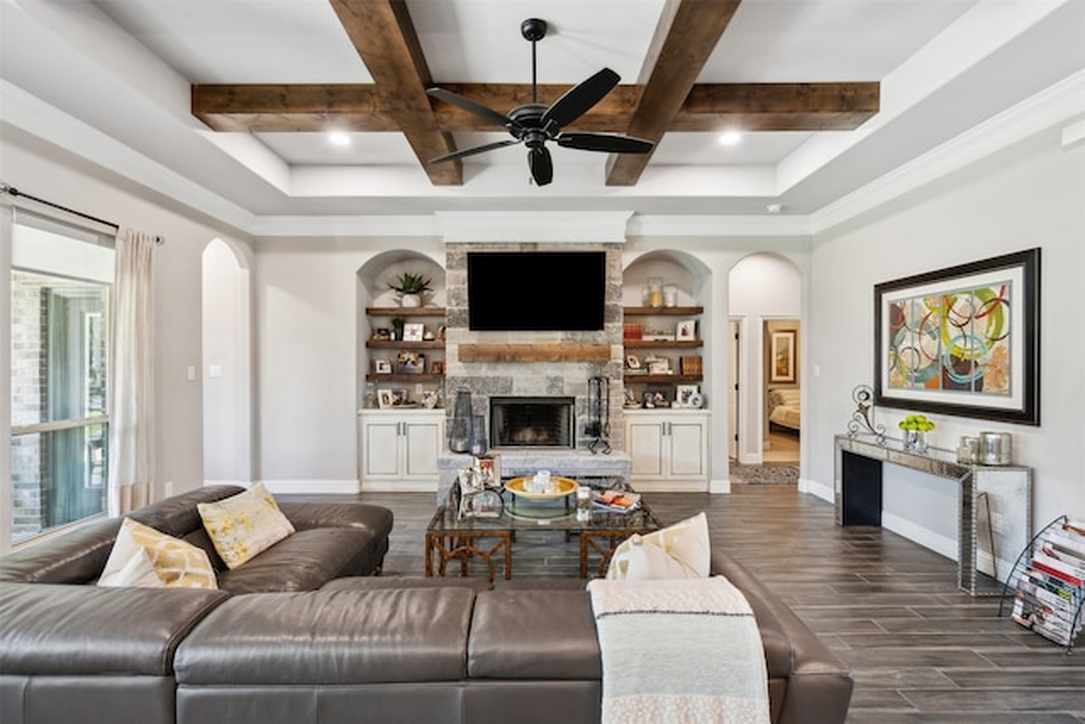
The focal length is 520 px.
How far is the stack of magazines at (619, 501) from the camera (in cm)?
321.6
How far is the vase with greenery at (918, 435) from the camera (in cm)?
372.4
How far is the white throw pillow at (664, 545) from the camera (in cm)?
175.9
